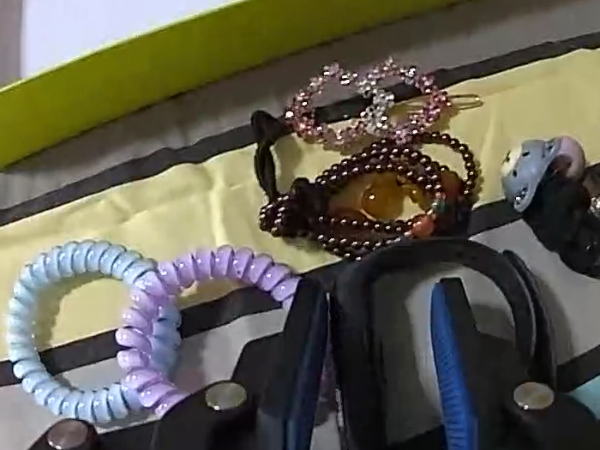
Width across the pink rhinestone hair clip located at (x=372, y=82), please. approx. 2.2 centimeters
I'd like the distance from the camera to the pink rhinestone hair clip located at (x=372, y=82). approx. 16.0 centimeters
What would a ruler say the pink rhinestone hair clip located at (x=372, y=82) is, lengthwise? approx. 5.1 centimeters
